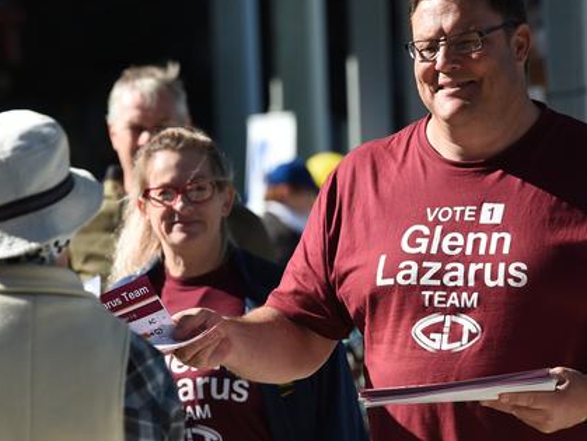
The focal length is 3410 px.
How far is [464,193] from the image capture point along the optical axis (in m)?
7.49

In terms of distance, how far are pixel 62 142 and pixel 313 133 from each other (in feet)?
78.9

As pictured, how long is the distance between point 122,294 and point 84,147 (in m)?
47.1

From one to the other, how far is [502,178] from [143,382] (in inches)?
52.9

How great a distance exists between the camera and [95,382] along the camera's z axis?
629 cm

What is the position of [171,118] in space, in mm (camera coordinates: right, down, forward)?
(-404, -339, 11299)

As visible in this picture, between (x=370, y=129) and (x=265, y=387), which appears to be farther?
(x=370, y=129)

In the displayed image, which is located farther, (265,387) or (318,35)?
(318,35)

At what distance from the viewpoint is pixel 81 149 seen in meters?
54.3

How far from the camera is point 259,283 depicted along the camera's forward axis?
9209 millimetres

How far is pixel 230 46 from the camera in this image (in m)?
34.8

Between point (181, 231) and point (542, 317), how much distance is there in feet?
7.16

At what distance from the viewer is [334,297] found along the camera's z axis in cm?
813

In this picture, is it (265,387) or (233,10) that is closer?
(265,387)

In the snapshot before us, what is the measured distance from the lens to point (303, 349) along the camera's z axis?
825 cm

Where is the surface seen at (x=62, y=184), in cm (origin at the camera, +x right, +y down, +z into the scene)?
(-44, -7, 651)

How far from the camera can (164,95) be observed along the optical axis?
444 inches

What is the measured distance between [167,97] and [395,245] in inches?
151

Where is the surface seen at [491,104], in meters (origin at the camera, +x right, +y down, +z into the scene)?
(0.43, -0.25, 7.47)

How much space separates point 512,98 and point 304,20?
72.6 ft

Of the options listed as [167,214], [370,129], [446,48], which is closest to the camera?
[446,48]

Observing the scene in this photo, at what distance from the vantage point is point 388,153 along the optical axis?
7951 millimetres

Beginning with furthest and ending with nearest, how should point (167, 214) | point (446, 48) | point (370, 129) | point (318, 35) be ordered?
point (318, 35) → point (370, 129) → point (167, 214) → point (446, 48)
